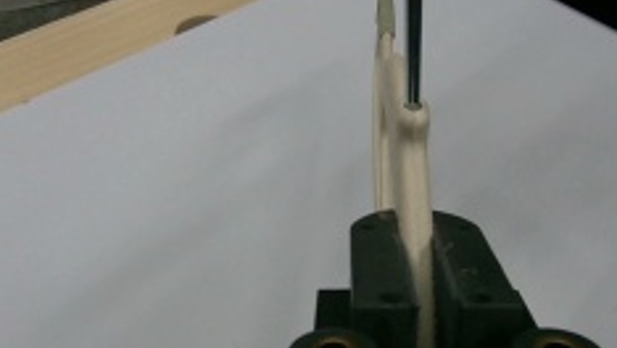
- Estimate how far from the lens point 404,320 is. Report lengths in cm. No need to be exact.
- It's about 8 centimetres away.
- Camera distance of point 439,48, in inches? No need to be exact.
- About 17 inches from the camera.
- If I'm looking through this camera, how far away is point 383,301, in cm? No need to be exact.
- Depth: 8 centimetres.
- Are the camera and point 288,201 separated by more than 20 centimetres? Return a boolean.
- True
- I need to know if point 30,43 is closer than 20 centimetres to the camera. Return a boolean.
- False
